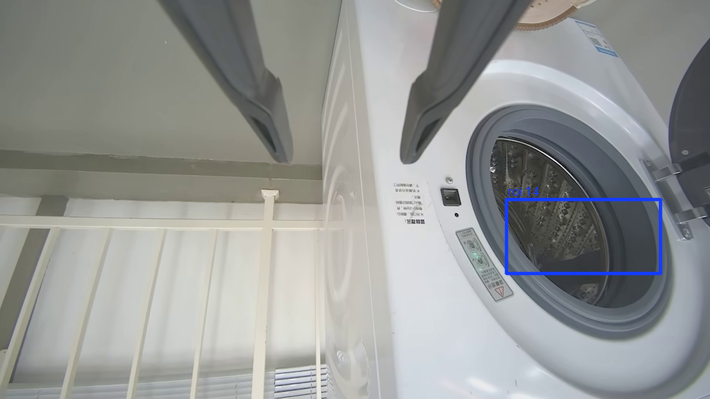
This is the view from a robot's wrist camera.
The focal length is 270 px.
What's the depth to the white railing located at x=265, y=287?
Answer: ~1013 mm.
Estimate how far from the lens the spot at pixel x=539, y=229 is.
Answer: ~683 mm.
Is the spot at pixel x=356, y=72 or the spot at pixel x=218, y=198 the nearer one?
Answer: The spot at pixel x=356, y=72.
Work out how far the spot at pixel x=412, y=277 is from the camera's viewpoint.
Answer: ~250 mm.
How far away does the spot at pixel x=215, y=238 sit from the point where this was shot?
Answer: ~1107 mm.
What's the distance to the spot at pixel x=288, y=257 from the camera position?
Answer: ~1205 mm.
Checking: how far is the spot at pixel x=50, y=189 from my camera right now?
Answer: ~1024 mm.
